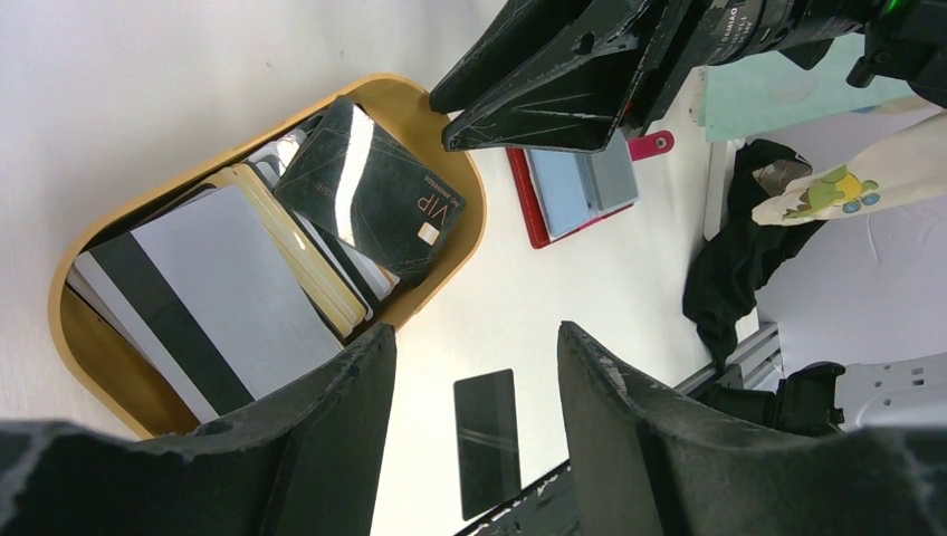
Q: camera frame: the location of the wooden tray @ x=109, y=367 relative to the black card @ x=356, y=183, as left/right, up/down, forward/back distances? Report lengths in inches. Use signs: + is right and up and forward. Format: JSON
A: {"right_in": -2.6, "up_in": -2.8, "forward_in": -2.5}
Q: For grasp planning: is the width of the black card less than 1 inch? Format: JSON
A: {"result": false}
